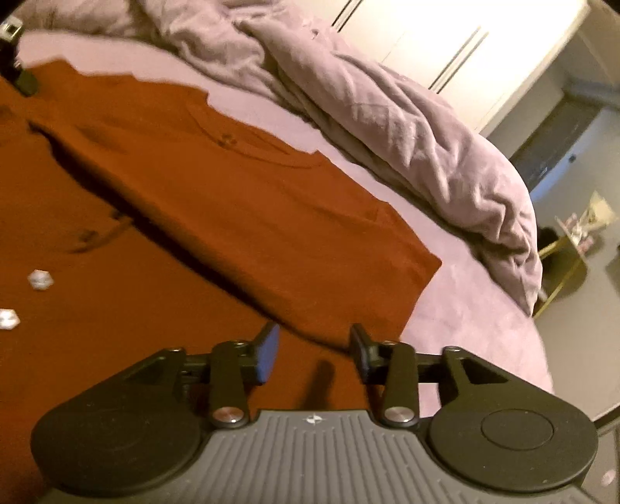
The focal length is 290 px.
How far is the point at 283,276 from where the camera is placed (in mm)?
194

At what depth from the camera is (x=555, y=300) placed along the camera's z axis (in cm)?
147.1

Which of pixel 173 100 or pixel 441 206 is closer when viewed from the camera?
pixel 173 100

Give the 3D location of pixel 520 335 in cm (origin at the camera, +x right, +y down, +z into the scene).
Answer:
(32.1, 11.3, 35.9)

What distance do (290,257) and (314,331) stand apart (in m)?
0.059

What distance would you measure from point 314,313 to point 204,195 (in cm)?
12.0

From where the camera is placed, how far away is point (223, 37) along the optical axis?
1.345ft

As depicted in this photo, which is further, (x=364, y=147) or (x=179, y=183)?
(x=364, y=147)

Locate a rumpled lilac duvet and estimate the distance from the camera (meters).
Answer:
[387, 115], 0.402 meters

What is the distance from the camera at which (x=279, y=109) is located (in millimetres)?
435

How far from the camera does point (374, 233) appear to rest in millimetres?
268

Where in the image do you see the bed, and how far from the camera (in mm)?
(476, 311), 326 mm

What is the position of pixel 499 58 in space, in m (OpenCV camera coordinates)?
(1.245, -1.368, 1.276)

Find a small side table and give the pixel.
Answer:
(573, 239)

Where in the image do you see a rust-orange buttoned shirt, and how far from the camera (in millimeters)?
(239,201), 220 millimeters

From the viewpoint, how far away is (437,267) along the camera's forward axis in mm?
284

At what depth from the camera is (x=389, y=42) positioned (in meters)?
1.478

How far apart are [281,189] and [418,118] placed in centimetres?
29.1

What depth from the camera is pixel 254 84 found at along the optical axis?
17.08 inches

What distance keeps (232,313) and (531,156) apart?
12.083ft

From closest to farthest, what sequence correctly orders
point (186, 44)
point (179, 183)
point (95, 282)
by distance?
1. point (95, 282)
2. point (179, 183)
3. point (186, 44)
